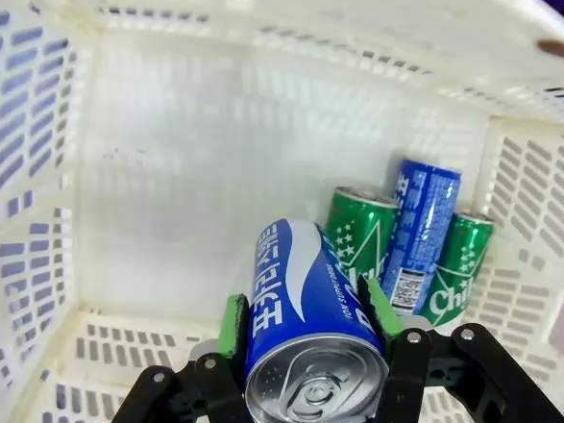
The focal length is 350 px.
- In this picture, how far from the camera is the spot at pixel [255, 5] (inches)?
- 5.8 inches
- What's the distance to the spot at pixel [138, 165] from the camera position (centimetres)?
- 25.3 centimetres
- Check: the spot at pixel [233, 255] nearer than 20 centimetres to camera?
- no
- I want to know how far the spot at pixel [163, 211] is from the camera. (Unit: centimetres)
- 26.6 centimetres
